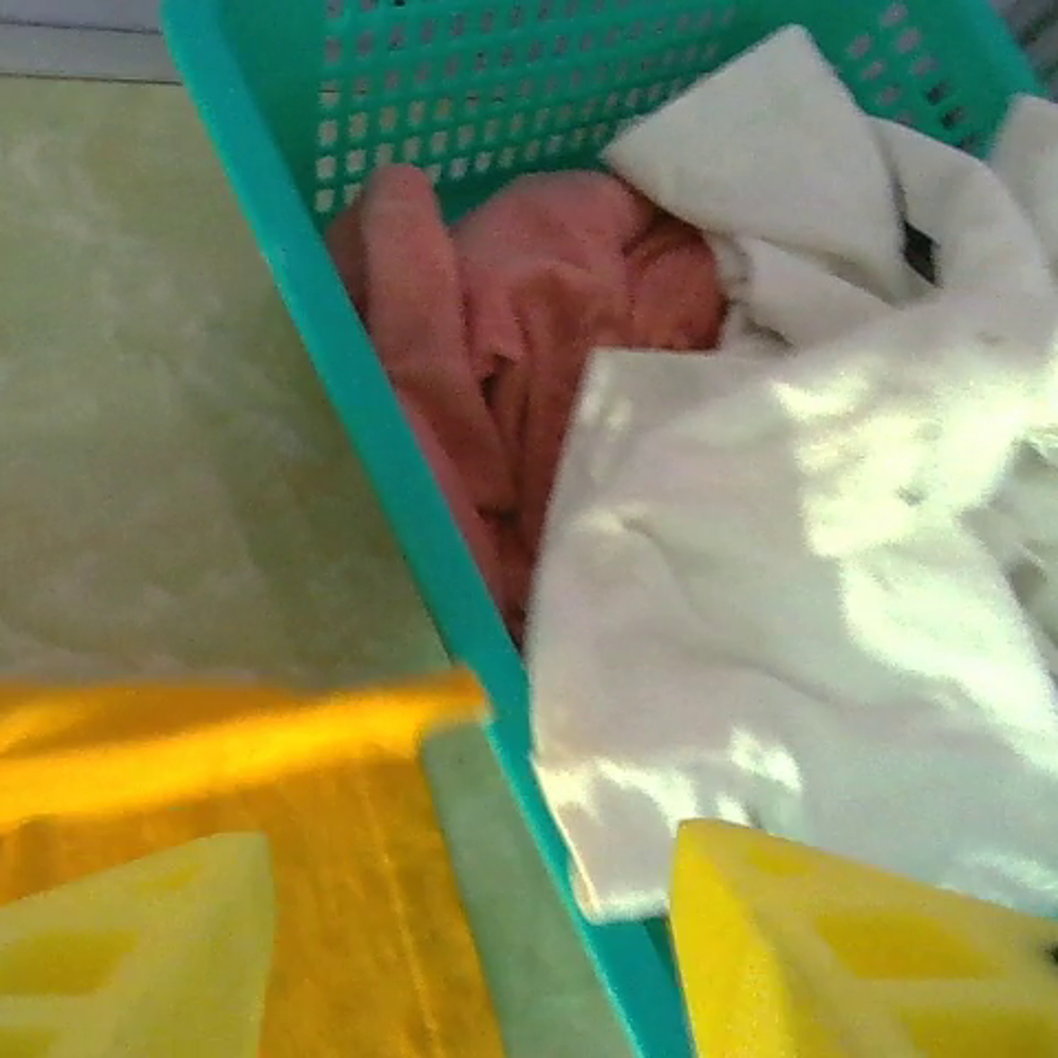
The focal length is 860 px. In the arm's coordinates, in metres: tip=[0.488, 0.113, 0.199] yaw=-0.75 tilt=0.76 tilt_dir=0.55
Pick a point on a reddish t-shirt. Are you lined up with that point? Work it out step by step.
Reddish t-shirt: pixel (516, 331)
Going straight down, the gripper lands at: (324, 821)
Gap right in the image ≈ 0.043 m
Gap up in the image ≈ 0.129 m
Image right, in the arm's axes = (cos(yaw), sin(yaw)) = (cos(-0.75), sin(-0.75)) = (0.732, -0.682)
Image up, in the arm's axes = (-sin(yaw), cos(yaw)) = (0.682, 0.732)
Move = gap right · image right + gap up · image up = 0.043 · (0.732, -0.682) + 0.129 · (0.682, 0.732) = (0.119, 0.065) m
Target = tip + move = (0.488, 0.113) + (0.119, 0.065) = (0.607, 0.178) m
Distance to move = √(0.119² + 0.065²) = 0.136 m
Lined up (within 0.02 m)? 0.136 ≥ 0.02, so no
